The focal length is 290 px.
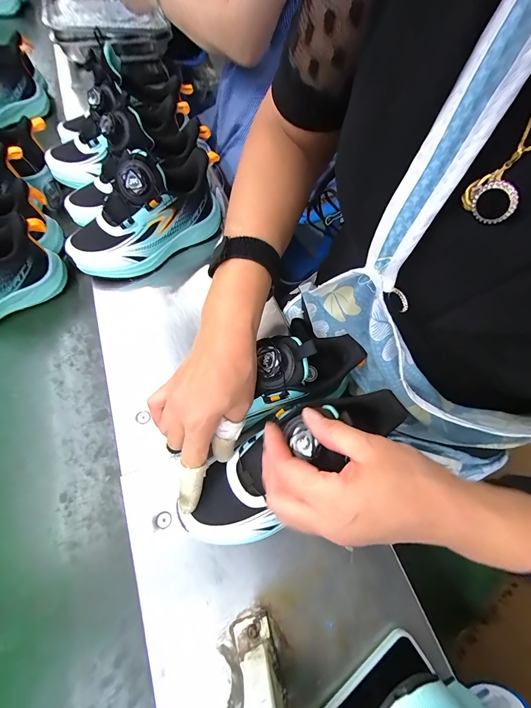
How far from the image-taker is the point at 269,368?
248mm

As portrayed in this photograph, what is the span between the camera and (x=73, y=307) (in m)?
0.409

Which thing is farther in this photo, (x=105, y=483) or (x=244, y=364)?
(x=105, y=483)

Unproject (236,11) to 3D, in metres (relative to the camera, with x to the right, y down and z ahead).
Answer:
(-0.045, -0.544, 0.455)

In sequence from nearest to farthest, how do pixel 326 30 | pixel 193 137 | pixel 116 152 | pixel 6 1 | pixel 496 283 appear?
pixel 496 283 → pixel 326 30 → pixel 116 152 → pixel 193 137 → pixel 6 1

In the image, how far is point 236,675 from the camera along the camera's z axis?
239mm

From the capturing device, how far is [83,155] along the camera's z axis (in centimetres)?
43.9

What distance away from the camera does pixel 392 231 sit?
0.151 m

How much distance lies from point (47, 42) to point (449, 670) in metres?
1.261

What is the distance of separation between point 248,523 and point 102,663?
174 millimetres

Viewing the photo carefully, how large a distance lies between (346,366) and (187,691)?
11.83 inches

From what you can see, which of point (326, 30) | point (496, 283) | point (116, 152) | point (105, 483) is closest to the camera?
point (496, 283)

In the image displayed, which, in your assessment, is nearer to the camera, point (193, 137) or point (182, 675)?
point (182, 675)

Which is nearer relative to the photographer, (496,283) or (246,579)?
(496,283)

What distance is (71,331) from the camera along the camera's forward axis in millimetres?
388

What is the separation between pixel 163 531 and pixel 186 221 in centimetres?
37.7

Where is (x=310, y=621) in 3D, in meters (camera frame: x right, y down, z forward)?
(0.041, 0.244, 0.262)

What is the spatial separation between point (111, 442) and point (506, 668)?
94.5 centimetres

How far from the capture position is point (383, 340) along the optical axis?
8.06 inches

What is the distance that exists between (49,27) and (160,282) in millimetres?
622

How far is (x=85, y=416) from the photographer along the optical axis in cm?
34.0

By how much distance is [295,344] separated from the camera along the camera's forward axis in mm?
257

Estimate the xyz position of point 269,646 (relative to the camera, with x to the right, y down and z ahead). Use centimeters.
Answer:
(0.3, 25.0, 24.5)
